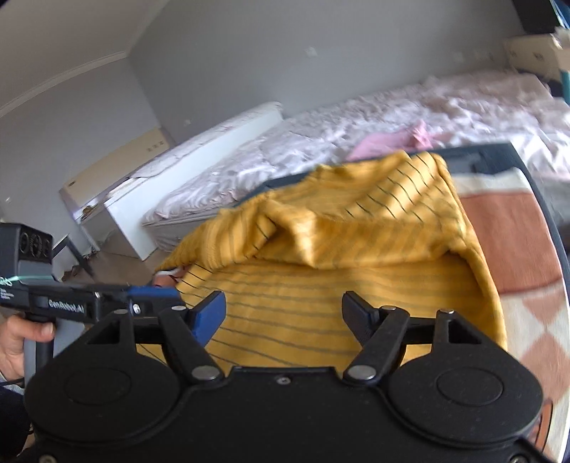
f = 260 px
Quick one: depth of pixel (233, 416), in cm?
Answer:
4
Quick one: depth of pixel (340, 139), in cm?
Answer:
90
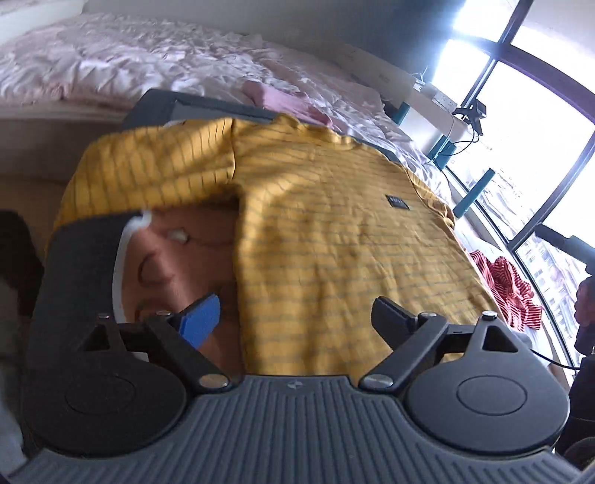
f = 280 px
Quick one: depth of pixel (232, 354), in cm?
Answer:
16
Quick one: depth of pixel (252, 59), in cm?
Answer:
115
